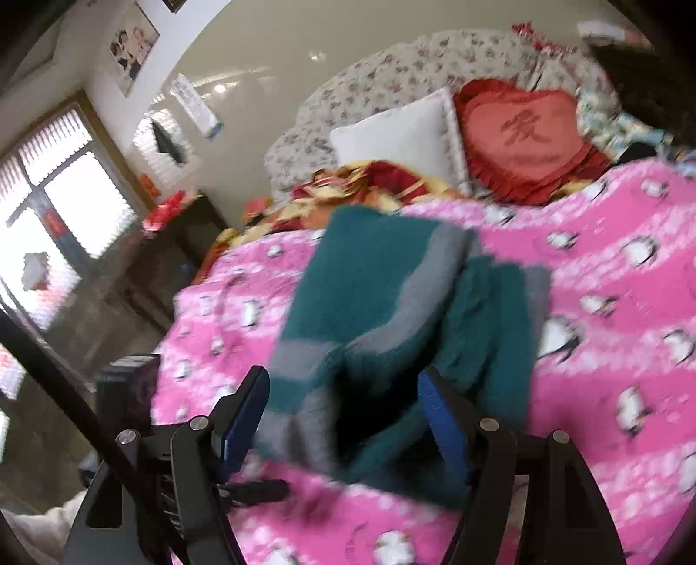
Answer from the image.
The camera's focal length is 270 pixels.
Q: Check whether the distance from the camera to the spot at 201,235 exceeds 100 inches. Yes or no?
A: No.
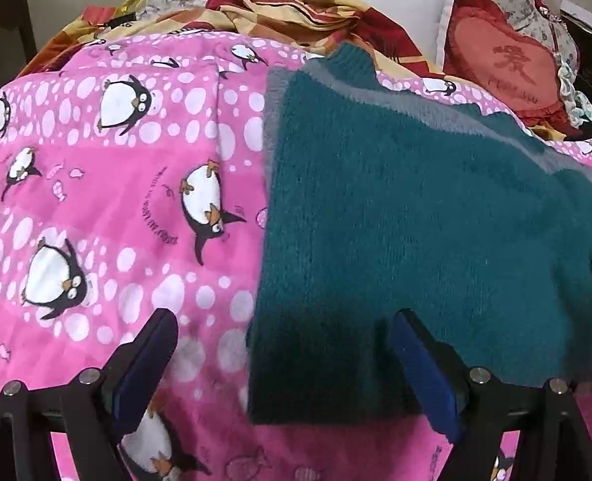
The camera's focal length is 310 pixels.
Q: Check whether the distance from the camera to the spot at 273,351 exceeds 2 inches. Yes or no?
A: Yes.
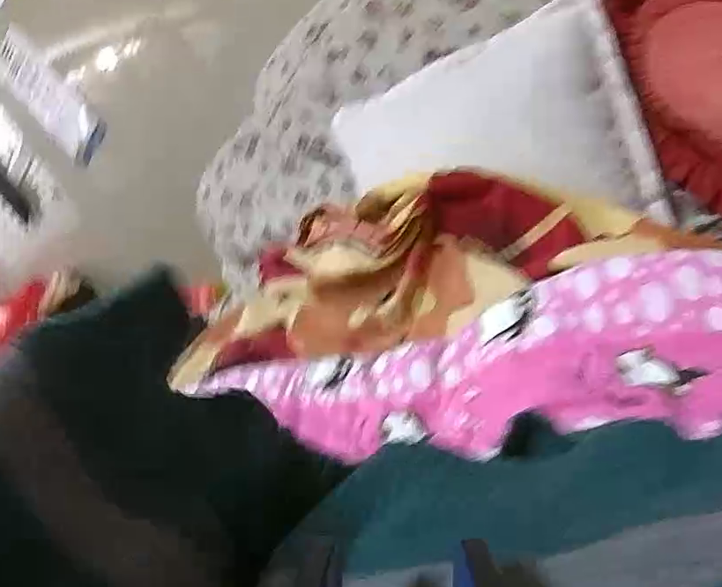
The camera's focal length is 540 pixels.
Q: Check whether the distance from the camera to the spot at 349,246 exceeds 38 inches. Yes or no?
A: No.
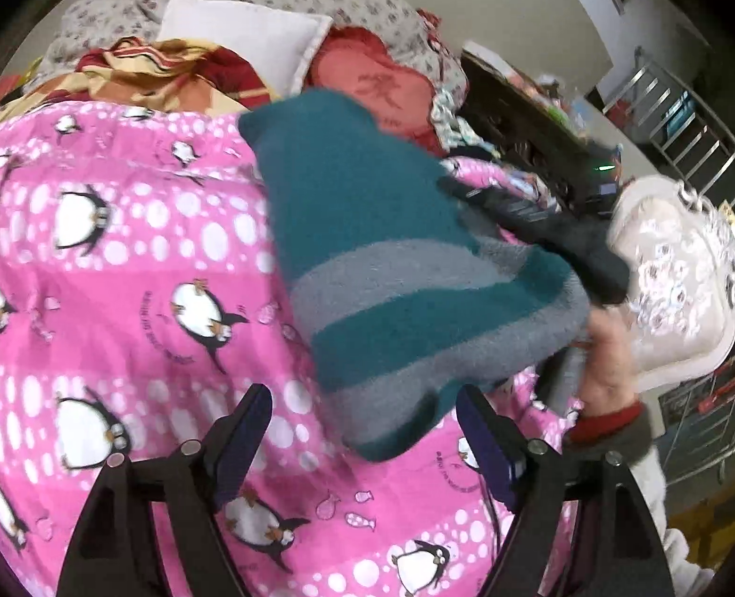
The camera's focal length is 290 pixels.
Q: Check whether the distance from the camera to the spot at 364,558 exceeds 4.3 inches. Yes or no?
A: Yes.
